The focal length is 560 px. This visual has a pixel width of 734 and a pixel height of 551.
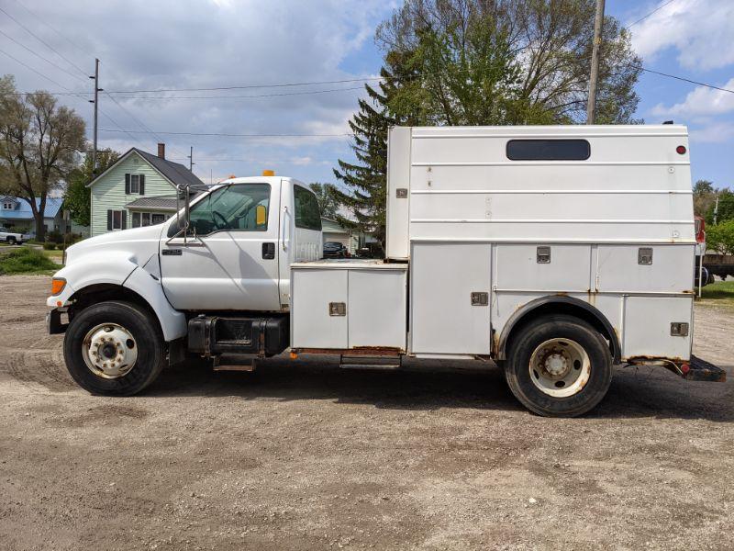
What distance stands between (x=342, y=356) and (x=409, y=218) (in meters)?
1.61

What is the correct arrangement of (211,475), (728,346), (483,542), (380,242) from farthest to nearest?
(380,242)
(728,346)
(211,475)
(483,542)

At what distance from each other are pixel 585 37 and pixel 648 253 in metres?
24.8

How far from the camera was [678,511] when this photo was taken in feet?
12.6

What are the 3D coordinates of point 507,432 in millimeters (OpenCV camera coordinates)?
(1344, 1493, 5367)

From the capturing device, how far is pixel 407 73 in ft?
97.2

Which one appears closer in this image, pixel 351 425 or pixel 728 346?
pixel 351 425

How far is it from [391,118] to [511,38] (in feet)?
30.4

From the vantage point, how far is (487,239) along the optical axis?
562 cm

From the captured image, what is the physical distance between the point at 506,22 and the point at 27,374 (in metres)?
25.2

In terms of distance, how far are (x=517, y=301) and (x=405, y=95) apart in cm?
2017

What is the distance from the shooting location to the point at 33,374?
7.42 meters

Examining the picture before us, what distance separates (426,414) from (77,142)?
207ft

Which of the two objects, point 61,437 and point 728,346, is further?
point 728,346

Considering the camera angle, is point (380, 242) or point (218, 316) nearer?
point (218, 316)

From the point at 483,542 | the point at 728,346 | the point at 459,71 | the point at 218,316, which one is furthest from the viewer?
the point at 459,71

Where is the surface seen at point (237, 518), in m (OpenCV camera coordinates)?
(-0.85, 1.59, 3.70)

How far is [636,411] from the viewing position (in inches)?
239

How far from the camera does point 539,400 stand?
5.72 m

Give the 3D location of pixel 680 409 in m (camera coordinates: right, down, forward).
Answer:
(3.47, 1.48, 6.23)

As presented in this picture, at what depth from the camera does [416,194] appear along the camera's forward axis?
5.74 meters

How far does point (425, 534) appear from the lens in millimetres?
3527

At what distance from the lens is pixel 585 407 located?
567 centimetres
